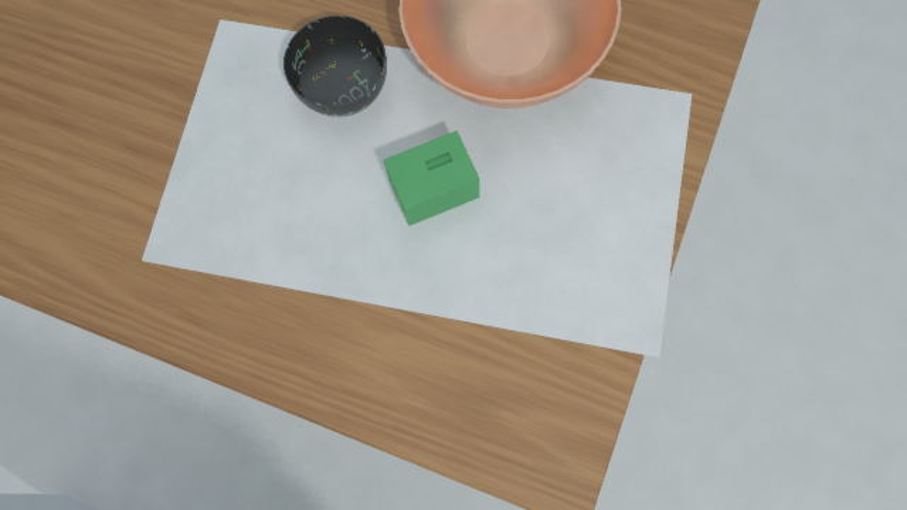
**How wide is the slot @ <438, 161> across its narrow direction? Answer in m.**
0.009

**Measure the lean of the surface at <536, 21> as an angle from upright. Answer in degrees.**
89

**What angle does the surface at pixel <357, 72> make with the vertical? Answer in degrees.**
90

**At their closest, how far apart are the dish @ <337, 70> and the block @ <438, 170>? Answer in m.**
0.067

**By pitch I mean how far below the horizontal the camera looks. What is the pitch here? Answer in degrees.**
73

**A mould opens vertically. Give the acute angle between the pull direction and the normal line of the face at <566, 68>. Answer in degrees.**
37

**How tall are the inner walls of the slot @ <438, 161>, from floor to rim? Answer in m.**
0.005

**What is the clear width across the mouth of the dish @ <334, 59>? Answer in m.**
0.092

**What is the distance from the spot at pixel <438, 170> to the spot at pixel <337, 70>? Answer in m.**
0.164

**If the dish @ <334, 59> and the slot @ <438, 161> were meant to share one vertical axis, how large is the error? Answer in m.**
0.143

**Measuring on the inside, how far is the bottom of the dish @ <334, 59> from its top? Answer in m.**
0.034

